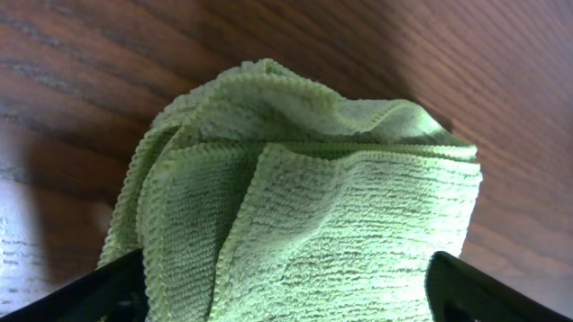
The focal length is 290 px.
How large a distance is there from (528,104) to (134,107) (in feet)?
0.81

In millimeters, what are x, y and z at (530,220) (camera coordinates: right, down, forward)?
(204, 50, 242)

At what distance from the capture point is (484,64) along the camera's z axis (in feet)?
0.56

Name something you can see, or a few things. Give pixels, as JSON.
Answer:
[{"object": "cloth", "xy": [313, 197]}]

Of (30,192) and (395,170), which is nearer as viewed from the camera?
(30,192)

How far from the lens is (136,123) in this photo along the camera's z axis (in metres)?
0.09

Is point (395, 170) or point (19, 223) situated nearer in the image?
point (19, 223)

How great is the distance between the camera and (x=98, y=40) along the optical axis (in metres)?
0.08

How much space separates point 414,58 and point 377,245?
9.3 cm

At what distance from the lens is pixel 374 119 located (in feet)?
0.36

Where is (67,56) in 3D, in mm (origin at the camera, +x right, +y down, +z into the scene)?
(-62, -30, 82)

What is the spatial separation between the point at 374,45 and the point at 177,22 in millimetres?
84

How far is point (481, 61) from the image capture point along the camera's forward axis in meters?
0.17

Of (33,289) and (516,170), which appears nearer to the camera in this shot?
(33,289)

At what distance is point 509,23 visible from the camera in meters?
0.17

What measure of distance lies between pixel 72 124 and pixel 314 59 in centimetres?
8.7

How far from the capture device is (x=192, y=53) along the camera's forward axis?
0.10 meters

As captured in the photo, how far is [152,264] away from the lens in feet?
0.26
